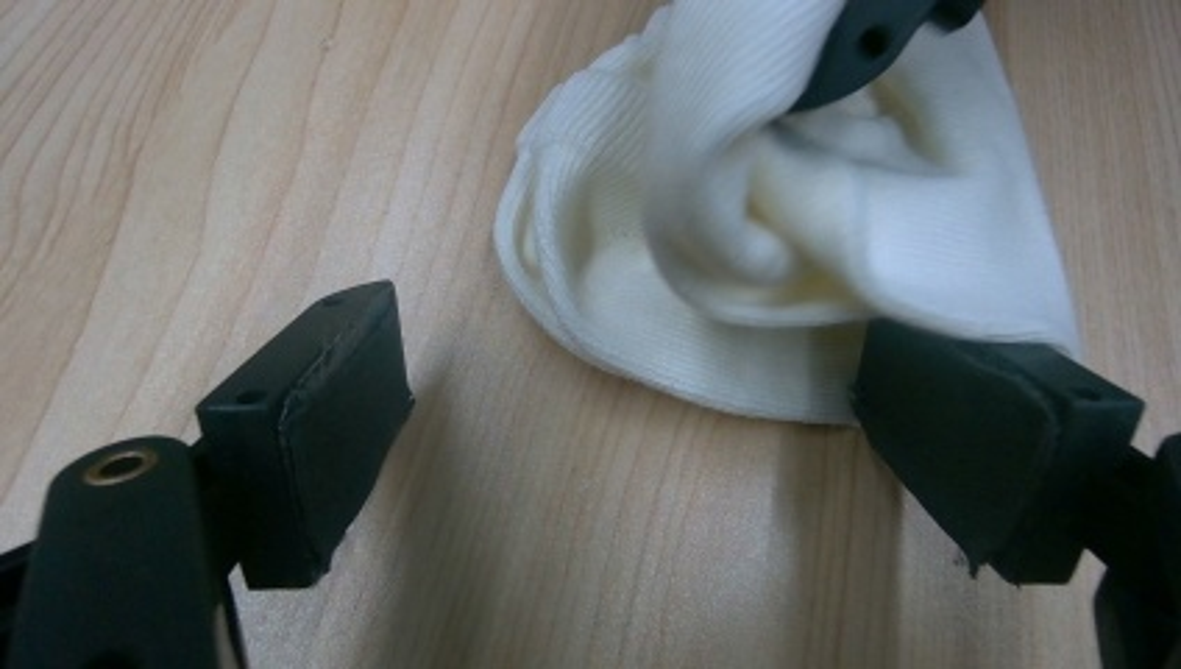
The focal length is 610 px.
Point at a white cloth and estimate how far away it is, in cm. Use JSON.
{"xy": [720, 227], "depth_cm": 6.7}
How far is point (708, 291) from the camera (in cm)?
7.8
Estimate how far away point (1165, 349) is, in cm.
10.9
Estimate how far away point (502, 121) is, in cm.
12.9
